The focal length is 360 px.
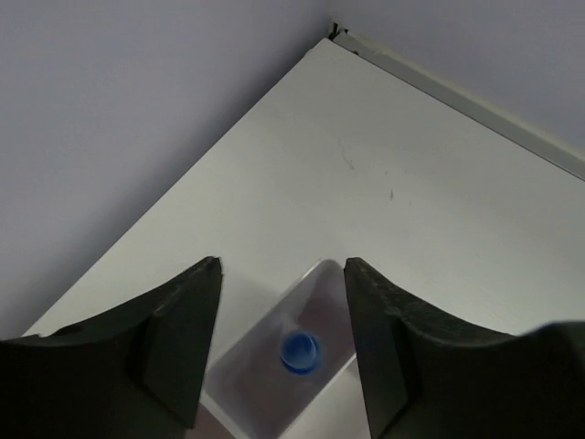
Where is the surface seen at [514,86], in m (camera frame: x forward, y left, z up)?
(0.379, -0.235, 0.148)

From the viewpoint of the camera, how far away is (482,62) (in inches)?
15.07

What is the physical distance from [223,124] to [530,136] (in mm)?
346

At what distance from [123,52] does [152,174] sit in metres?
0.13

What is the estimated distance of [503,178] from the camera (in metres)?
0.36

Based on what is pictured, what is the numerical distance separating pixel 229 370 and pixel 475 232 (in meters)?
0.27

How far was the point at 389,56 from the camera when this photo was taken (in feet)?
1.46

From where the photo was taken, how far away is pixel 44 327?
0.31 meters

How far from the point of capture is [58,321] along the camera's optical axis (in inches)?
12.17

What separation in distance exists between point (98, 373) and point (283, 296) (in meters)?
0.13

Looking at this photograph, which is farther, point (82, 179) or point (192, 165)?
point (192, 165)

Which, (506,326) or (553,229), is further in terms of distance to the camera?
(553,229)

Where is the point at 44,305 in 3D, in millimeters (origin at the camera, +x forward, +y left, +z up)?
(337, 239, -77)

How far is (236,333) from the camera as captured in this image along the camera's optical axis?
30.5 centimetres

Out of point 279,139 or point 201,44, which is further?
point 279,139

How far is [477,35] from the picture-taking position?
364 mm

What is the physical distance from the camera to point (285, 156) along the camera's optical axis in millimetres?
374

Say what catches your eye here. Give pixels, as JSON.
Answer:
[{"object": "blue-capped bottle", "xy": [300, 351]}]
